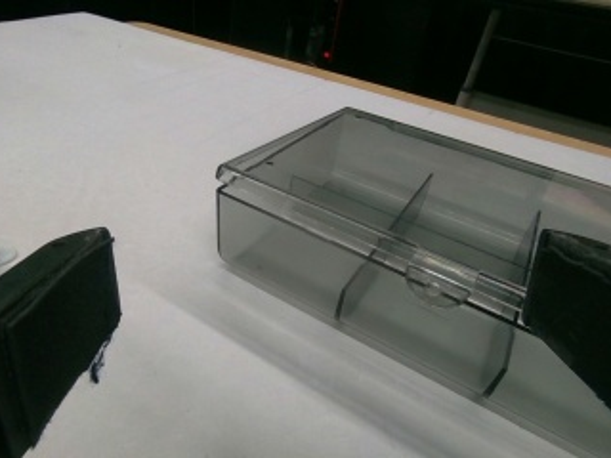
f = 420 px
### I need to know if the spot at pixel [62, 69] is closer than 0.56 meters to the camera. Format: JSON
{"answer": true}

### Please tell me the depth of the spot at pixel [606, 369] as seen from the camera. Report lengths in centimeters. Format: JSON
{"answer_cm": 7.1}

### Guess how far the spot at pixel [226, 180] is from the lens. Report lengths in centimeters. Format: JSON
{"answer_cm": 16.9}

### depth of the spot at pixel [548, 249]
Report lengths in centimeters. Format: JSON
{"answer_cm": 8.2}

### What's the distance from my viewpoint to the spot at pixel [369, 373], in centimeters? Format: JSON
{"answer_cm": 16.0}

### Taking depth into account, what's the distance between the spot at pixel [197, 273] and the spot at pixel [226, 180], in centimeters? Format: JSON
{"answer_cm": 4.8}

